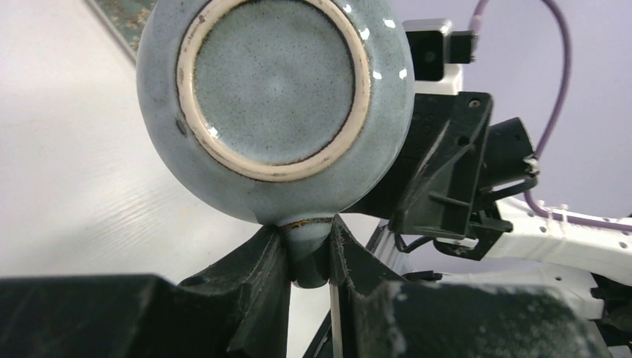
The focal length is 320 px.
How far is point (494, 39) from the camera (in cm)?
61.2
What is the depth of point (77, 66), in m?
0.348
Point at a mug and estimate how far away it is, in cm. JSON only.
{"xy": [275, 80], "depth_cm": 9.9}
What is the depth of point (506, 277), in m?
0.476
